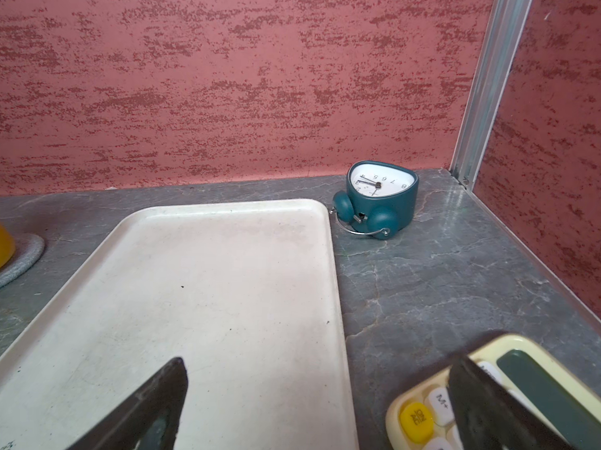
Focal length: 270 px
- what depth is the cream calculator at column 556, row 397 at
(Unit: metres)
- around 0.156 metres
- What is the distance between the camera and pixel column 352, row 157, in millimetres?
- around 469 millimetres
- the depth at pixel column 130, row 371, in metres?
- around 0.217 metres
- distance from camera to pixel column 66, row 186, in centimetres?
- around 49.9 centimetres
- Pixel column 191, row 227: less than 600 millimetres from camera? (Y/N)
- Y
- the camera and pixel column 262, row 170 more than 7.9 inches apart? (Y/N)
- Y
